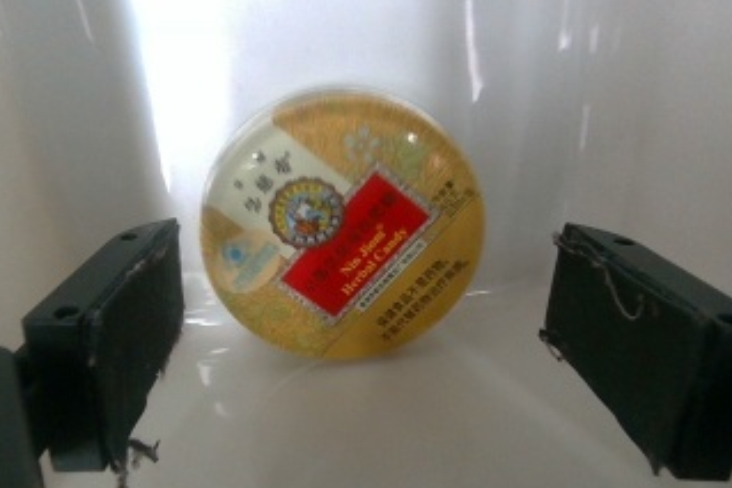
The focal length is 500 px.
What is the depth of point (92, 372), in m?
0.07
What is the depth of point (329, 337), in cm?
13.2
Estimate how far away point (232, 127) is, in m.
0.14
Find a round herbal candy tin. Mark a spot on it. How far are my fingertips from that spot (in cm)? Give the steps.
Where the fingertips would meet: pixel (355, 257), depth: about 11.2 cm
Round herbal candy tin: pixel (345, 211), depth: about 11.9 cm
Forward = object depth - fingertip depth = 11.9 - 11.2 = 0.7 cm
Right of the fingertips: about -0.2 cm
Down from the fingertips: about -1.1 cm
Distance = sqrt(forward^2 + right^2 + down^2) = sqrt(0.7^2 + (-0.2)^2 + (-1.1)^2) = 1.3 cm
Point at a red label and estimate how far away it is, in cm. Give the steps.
Pixel: (331, 271)
Edges: (308, 300), (402, 194)
Apparent size = sqrt((402 - 308)^2 + (300 - 194)^2) = 142 px
Physical size: about 3.6 cm
Depth = focal length * physical size / apparent size = 500 * 3.6 / 142 = 12.7 cm
